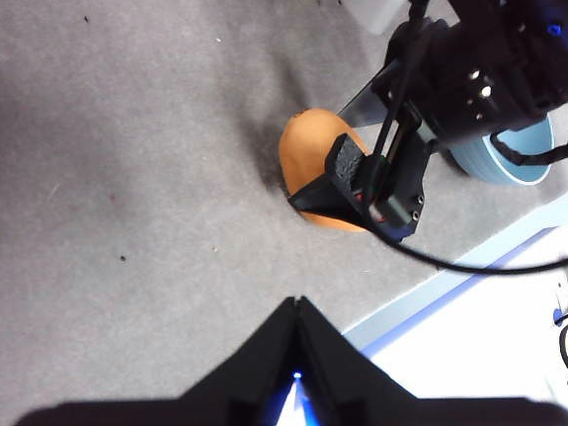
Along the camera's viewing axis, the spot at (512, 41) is 8in out.
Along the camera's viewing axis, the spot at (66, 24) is 11in out.
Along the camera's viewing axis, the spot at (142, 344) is 10in out.
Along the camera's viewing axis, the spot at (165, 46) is 12in out.
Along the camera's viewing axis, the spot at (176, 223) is 11in out.
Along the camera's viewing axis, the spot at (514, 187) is 19in out.
